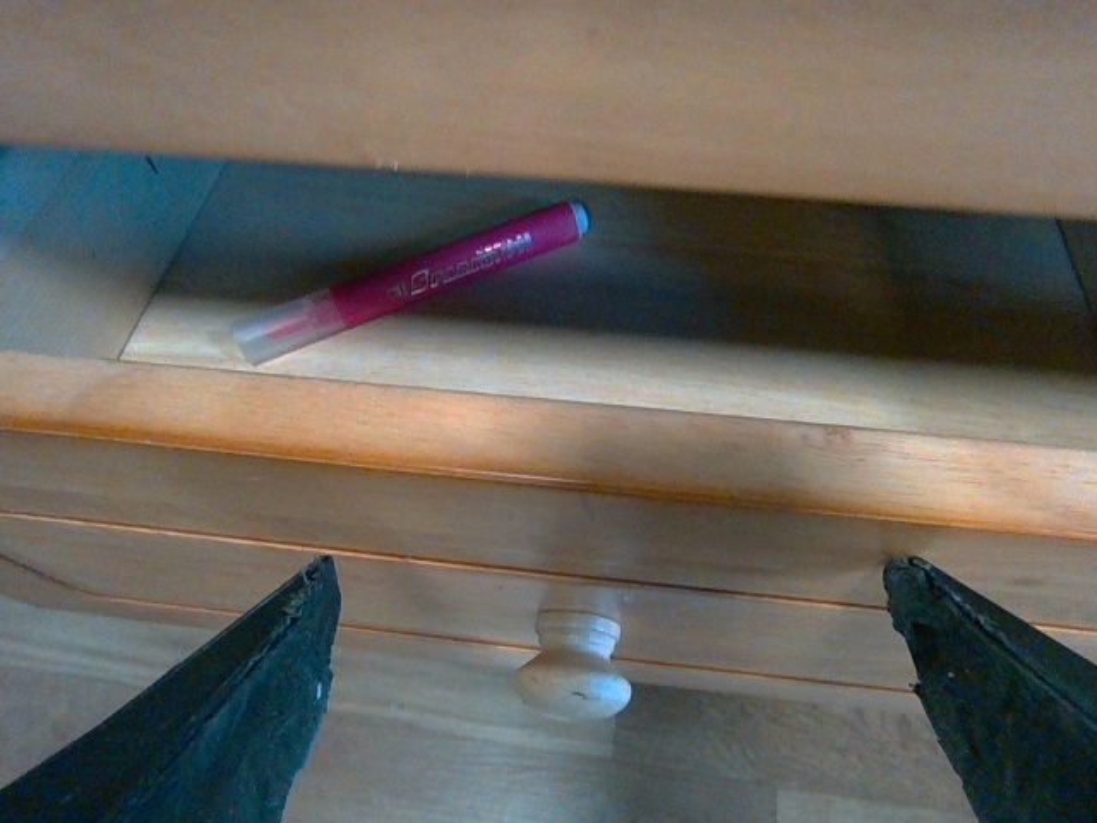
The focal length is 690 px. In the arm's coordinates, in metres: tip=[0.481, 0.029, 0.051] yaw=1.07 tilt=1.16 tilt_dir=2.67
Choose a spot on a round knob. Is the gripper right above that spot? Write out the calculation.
Round knob: at (576, 660)
Spot straight below the gripper: (603, 573)
Error right in the picture ≈ -0.004 m
Error up in the picture ≈ -0.002 m
Picture right, in the arm's axes = (cos(yaw), sin(yaw)) = (cos(1.07), sin(1.07)) = (0.480, 0.877)
Picture up, in the arm's axes = (-sin(yaw), cos(yaw)) = (-0.877, 0.480)
Move = error right × picture right + error up × picture up = -0.004 × (0.480, 0.877) + (-0.002) × (-0.877, 0.480) = (0.000, -0.004) m
Target = tip + move = (0.481, 0.029) + (0.000, -0.004) = (0.481, 0.025) m
Distance to move = √(0.000² + (-0.004)²) = 0.004 m
Lined up (within 0.02 m)? 0.004 < 0.02, so yes
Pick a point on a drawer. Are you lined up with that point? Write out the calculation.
Drawer: at (549, 448)
Spot straight below the gripper: (603, 573)
Error right in the picture ≈ -0.007 m
Error up in the picture ≈ 0.009 m
Picture right, in the arm's axes = (cos(yaw), sin(yaw)) = (cos(1.07), sin(1.07)) = (0.480, 0.877)
Picture up, in the arm's axes = (-sin(yaw), cos(yaw)) = (-0.877, 0.480)
Move = error right × picture right + error up × picture up = -0.007 × (0.480, 0.877) + 0.009 × (-0.877, 0.480) = (-0.011, -0.002) m
Target = tip + move = (0.481, 0.029) + (-0.011, -0.002) = (0.470, 0.027) m
Distance to move = √((-0.011)² + (-0.002)²) = 0.011 m
Lined up (within 0.02 m)? 0.011 < 0.02, so yes
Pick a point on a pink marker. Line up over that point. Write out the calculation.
Pink marker: at (410, 282)
Spot straight below the gripper: (603, 573)
Error right in the picture ≈ -0.059 m
Error up in the picture ≈ 0.133 m
Picture right, in the arm's axes = (cos(yaw), sin(yaw)) = (cos(1.07), sin(1.07)) = (0.480, 0.877)
Picture up, in the arm's axes = (-sin(yaw), cos(yaw)) = (-0.877, 0.480)
Move = error right × picture right + error up × picture up = -0.059 × (0.480, 0.877) + 0.133 × (-0.877, 0.480) = (-0.145, 0.012) m
Target = tip + move = (0.481, 0.029) + (-0.145, 0.012) = (0.336, 0.041) m
Distance to move = √((-0.145)² + 0.012²) = 0.145 m
Lined up before the move (within 0.02 m)? 0.145 ≥ 0.02, so no
